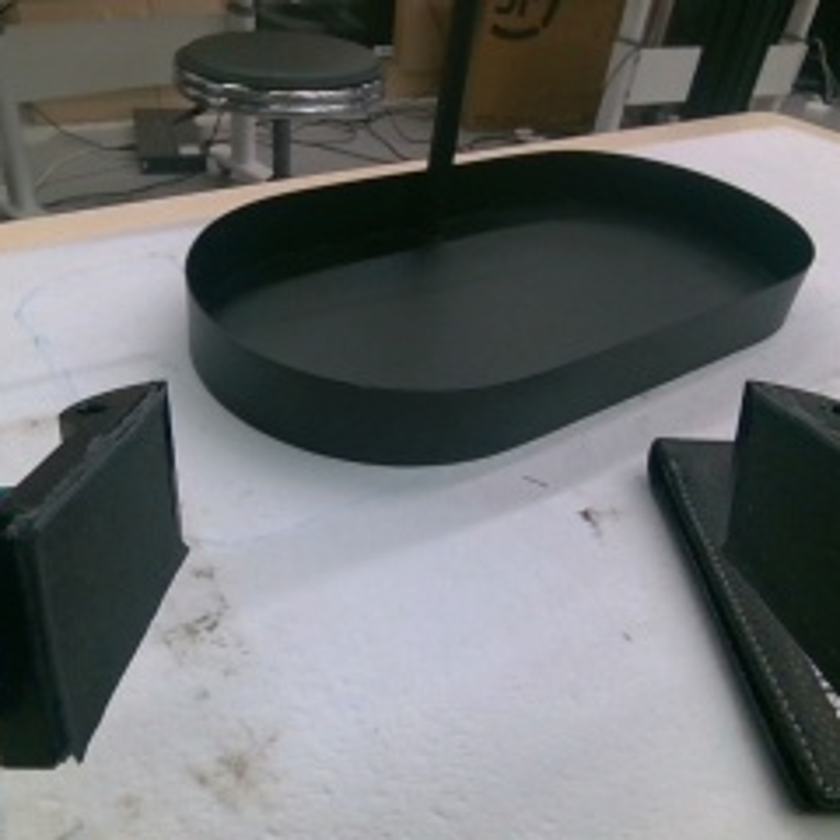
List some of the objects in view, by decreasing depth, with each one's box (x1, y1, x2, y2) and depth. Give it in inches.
cardboard box: [385, 60, 441, 102], 103.2 in
cardboard box: [462, 0, 623, 133], 91.7 in
black round stool: [175, 32, 382, 178], 39.7 in
black oval tray: [186, 150, 816, 466], 12.2 in

